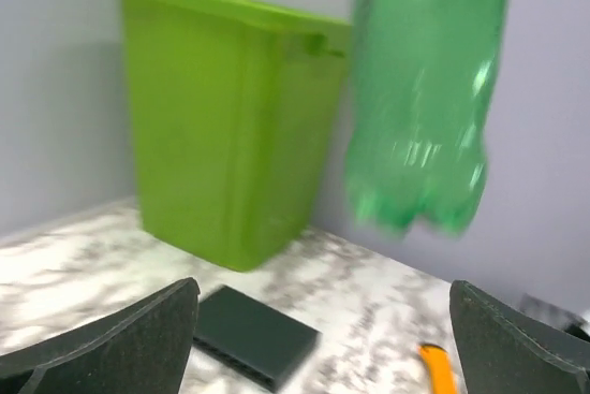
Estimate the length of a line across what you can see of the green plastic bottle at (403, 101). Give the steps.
True span ≈ 5.2 cm
Edge pixels: (354, 99), (488, 105)
Span in the image = √((488 - 354)² + (105 - 99)²) = 134 px
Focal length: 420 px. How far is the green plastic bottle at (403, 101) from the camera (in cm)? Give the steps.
Depth = focal length × true span / span in the image = 420 × 5.2 / 134 = 16.3 cm
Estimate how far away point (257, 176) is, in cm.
58.1
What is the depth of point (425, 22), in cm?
15.3
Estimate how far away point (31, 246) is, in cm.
61.9
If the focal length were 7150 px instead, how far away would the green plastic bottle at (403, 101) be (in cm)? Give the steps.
Depth = focal length × true span / span in the image = 7150 × 5.2 / 134 = 277.5 cm
